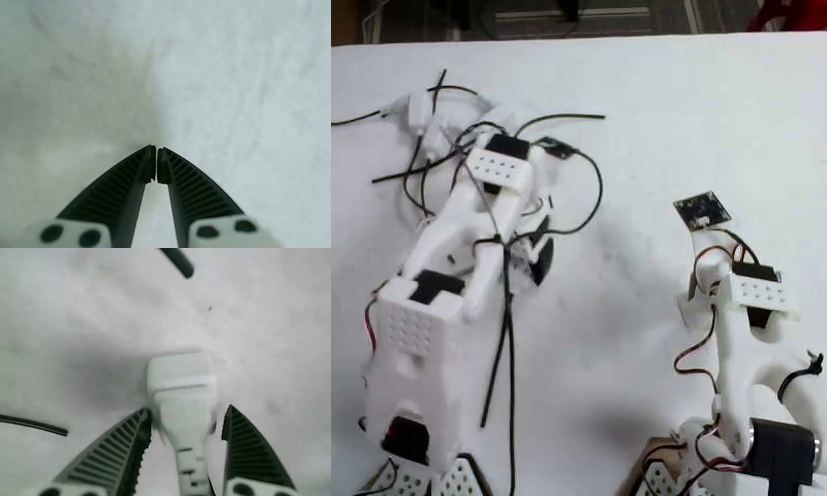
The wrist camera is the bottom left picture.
Which one's nearer, the spot at pixel x=321, y=416 or the white plug at x=181, y=388?
the white plug at x=181, y=388
How far away from the viewer does the spot at pixel x=9, y=419 sit?
approximately 14.0 centimetres
What depth would a depth sensor at the camera report for the spot at pixel x=48, y=477?
approximately 18.4 centimetres
